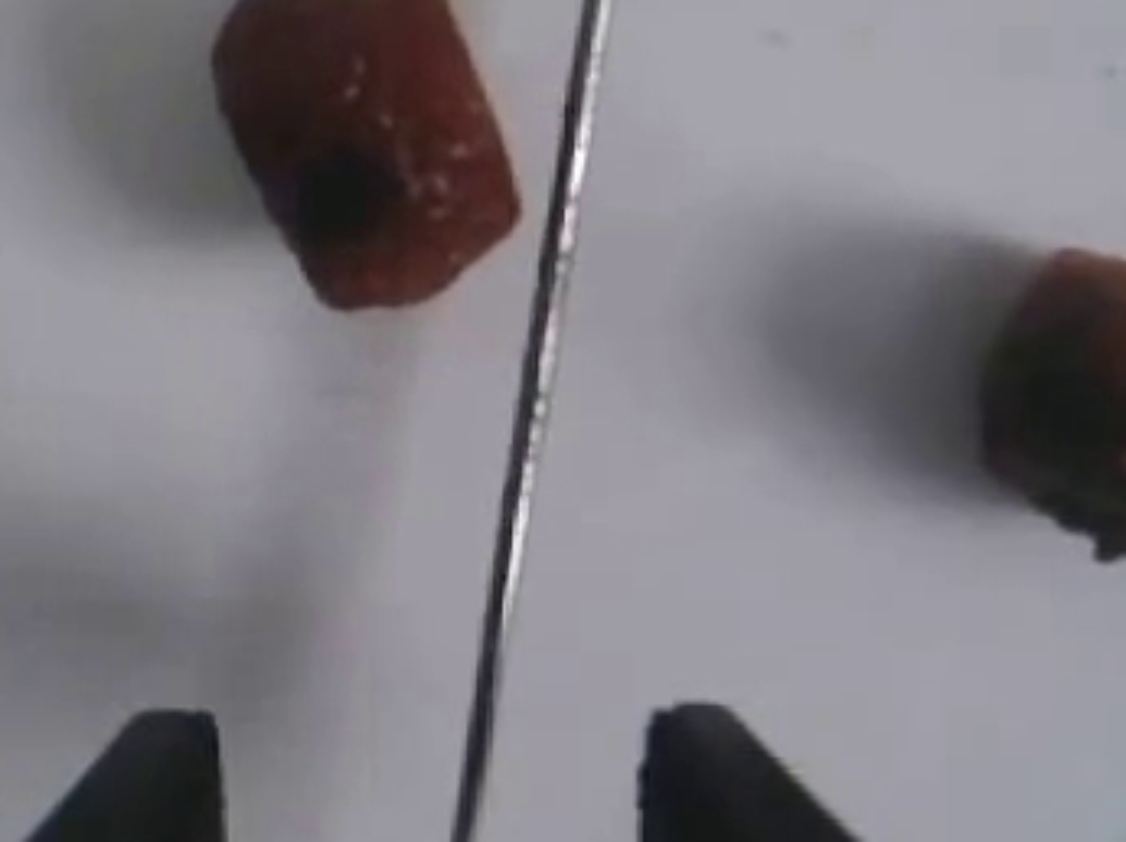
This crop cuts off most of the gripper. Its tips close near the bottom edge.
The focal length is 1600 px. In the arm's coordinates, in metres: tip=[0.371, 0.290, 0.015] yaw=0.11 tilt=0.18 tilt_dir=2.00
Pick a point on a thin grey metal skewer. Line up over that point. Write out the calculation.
Thin grey metal skewer: at (484, 654)
Going straight down, the gripper lands at: (449, 691)
Offset right in the picture ~ 0.003 m
Offset up in the picture ~ 0.004 m
Picture right, in the arm's axes = (cos(yaw), sin(yaw)) = (cos(0.11), sin(0.11)) = (0.994, 0.110)
Picture up, in the arm's axes = (-sin(yaw), cos(yaw)) = (-0.110, 0.994)
Move = offset right * picture right + offset up * picture up = 0.003 * (0.994, 0.110) + 0.004 * (-0.110, 0.994) = (0.003, 0.004) m
Goal = tip + move = (0.371, 0.290) + (0.003, 0.004) = (0.374, 0.294) m
Distance to move = sqrt(0.003**2 + 0.004**2) = 0.005 m
Already lined up (within 0.02 m)? 0.005 < 0.02, so yes
